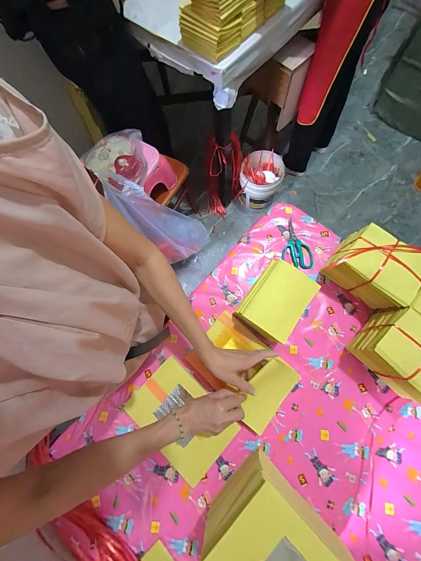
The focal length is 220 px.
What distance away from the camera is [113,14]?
794 mm

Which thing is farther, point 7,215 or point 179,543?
point 179,543

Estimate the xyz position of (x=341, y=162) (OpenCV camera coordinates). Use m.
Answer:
(0.885, -0.798, 1.443)

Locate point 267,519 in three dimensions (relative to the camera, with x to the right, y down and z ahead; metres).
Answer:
(0.091, 0.371, 0.345)

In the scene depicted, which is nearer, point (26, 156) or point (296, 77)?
point (26, 156)

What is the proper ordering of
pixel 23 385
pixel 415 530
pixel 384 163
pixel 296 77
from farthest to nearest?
1. pixel 384 163
2. pixel 296 77
3. pixel 415 530
4. pixel 23 385

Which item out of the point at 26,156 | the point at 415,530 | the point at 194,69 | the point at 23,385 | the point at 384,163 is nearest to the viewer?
the point at 26,156

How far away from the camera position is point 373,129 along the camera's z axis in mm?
1433

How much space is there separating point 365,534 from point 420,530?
0.381 ft

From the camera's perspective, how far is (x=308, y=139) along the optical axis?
4.707 feet

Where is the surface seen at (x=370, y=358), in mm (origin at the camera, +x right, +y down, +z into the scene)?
(349, 169, 470)

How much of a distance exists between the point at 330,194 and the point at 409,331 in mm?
1248

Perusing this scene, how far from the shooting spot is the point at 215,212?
147.6cm

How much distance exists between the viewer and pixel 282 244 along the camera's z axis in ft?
2.06

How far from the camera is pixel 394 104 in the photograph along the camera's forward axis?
1286mm

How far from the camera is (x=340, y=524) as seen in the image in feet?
1.54

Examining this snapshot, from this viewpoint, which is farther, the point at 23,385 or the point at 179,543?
the point at 179,543

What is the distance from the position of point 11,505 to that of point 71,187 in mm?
367

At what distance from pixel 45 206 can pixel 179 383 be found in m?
0.48

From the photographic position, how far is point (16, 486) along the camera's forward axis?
0.942ft

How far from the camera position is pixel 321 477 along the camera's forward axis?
19.35 inches

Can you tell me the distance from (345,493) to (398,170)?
1728mm

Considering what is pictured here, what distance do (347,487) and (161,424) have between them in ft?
1.46
